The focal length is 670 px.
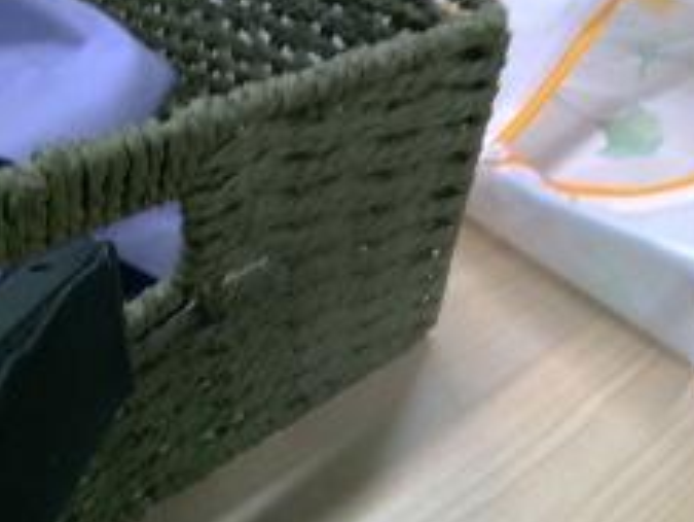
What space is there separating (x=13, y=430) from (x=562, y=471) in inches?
6.87

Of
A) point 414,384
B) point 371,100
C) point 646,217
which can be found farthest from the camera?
point 646,217

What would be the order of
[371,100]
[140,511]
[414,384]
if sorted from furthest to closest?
[414,384] > [140,511] > [371,100]

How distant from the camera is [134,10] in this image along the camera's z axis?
321mm

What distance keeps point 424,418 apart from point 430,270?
1.86 inches

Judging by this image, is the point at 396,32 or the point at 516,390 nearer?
the point at 396,32

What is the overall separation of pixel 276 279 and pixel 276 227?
0.017 m

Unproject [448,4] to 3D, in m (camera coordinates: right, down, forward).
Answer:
(0.025, -0.064, 0.162)

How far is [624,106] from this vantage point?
35.6 cm

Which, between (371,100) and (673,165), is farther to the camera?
(673,165)

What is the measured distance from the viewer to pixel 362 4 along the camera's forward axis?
18.5cm

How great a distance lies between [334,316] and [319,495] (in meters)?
0.052

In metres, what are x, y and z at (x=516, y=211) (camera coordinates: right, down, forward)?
(0.070, -0.021, 0.276)

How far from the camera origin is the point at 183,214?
0.420 ft

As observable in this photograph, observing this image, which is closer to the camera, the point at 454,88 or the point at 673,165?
the point at 454,88

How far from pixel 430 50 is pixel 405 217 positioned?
1.99 inches

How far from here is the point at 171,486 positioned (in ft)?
0.601

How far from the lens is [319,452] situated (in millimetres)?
201

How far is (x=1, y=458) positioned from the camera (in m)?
0.065

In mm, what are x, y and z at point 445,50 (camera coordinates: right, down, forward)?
(21, -45, 142)

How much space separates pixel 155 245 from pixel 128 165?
85 millimetres

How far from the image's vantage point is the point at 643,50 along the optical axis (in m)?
0.404

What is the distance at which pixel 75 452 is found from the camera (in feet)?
0.262
